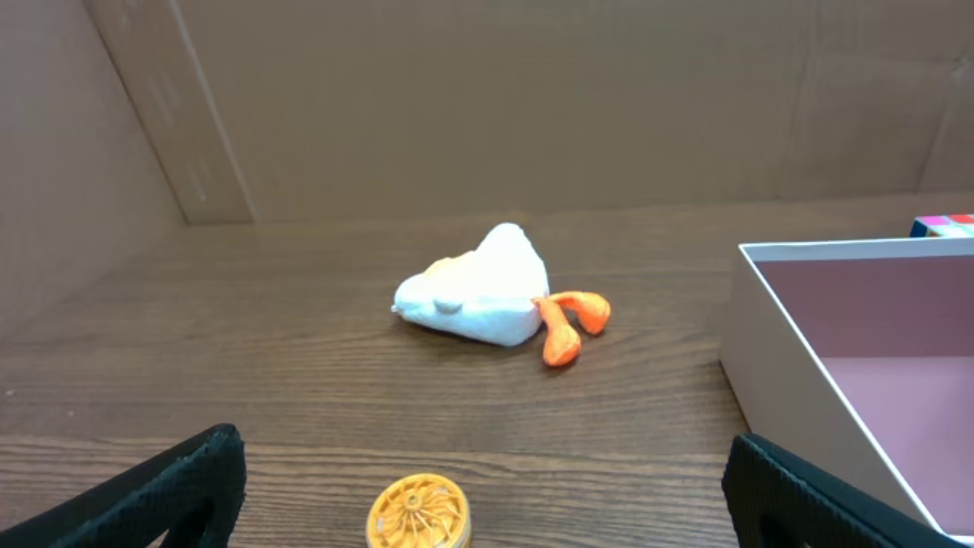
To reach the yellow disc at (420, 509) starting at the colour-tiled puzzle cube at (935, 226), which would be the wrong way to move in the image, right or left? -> right
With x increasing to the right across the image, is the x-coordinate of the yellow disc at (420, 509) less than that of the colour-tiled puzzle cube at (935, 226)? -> yes
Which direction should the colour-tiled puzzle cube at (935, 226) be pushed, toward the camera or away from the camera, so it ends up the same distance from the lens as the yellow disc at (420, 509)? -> toward the camera
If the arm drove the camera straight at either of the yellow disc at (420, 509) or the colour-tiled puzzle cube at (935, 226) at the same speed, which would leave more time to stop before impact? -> the colour-tiled puzzle cube
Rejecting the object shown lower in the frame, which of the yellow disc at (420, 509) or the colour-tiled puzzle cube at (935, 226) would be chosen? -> the colour-tiled puzzle cube
